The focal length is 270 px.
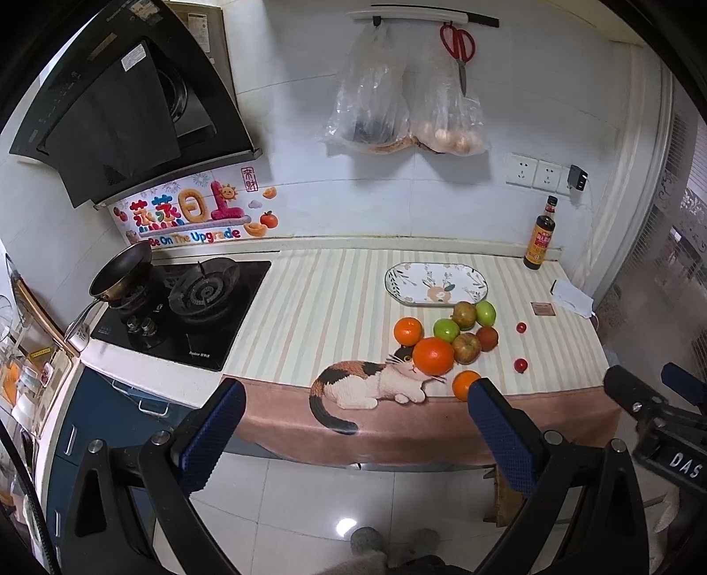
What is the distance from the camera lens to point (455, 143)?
18.80 inches

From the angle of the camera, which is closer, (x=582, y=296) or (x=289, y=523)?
(x=582, y=296)

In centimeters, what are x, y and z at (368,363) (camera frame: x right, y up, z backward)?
(2.8, -13.3, -55.9)

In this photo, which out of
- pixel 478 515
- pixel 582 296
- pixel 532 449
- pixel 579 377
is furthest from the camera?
pixel 478 515

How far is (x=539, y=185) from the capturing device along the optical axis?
1.930 feet

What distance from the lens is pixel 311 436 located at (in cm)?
47.8

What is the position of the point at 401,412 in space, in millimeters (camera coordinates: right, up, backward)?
(88, -212, -477)

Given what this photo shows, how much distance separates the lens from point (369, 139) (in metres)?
0.498

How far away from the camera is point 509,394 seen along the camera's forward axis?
0.472m

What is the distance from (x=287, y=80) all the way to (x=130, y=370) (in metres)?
0.876

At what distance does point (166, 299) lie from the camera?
0.740m

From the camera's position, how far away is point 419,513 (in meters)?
0.866

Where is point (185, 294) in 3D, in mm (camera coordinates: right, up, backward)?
(-515, 18, -710)

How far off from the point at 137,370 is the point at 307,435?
1.723 ft

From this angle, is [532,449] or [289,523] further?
[289,523]

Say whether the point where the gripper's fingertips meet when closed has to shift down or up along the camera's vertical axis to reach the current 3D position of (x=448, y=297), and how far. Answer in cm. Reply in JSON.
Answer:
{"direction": "up", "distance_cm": 4.3}

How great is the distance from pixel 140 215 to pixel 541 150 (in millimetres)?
1393

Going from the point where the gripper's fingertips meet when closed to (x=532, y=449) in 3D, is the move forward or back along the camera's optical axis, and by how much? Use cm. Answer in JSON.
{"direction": "back", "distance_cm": 6.8}

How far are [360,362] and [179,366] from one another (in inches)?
18.04

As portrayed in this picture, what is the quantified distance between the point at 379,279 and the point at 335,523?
101.9 centimetres

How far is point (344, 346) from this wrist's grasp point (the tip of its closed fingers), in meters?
0.468

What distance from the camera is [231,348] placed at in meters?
0.603

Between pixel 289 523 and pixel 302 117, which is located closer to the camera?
pixel 302 117

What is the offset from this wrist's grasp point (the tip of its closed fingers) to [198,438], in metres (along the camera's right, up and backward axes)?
(-0.052, -0.011, 0.059)

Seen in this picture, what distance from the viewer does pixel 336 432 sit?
1.512ft

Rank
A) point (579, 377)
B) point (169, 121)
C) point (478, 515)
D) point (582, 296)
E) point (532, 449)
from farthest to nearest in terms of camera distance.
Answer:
point (478, 515) > point (582, 296) > point (579, 377) > point (169, 121) > point (532, 449)

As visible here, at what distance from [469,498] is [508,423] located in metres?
1.235
